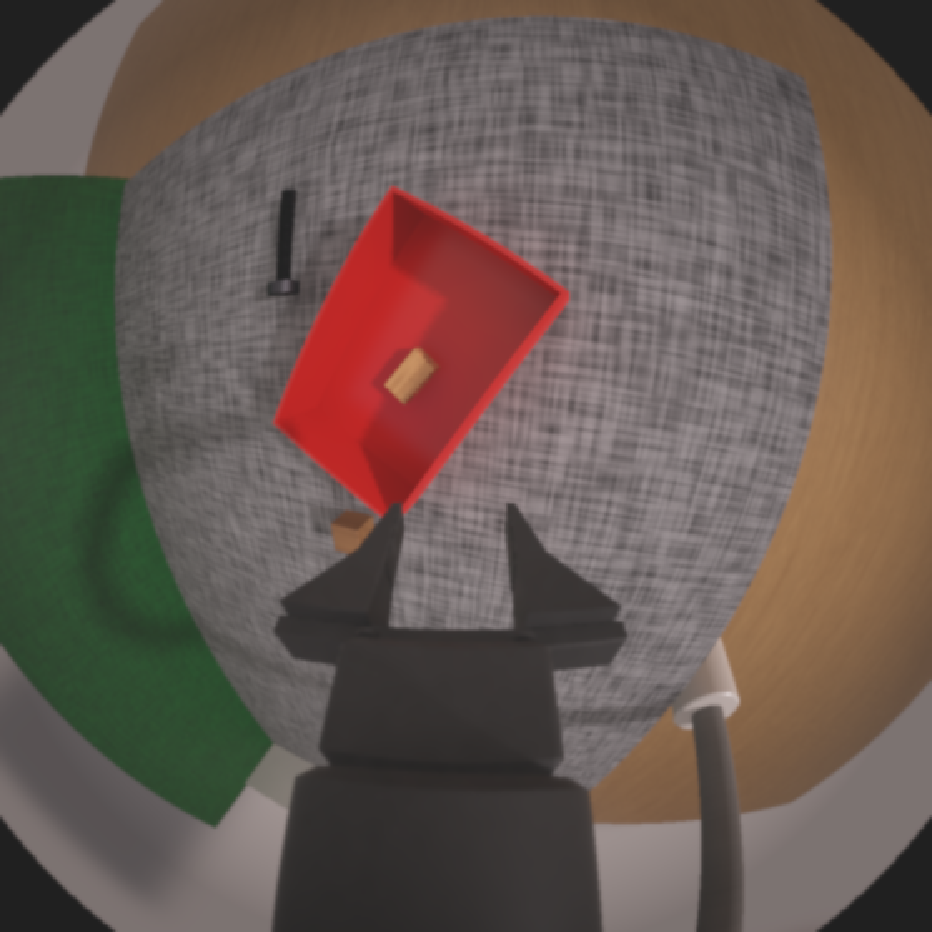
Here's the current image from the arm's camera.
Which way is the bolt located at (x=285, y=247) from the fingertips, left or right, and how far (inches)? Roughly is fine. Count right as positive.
-6
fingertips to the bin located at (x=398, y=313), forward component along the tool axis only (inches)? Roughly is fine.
8
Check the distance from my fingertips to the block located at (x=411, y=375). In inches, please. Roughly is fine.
7
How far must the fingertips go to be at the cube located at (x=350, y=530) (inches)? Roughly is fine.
9
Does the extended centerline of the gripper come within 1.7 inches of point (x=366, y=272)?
no
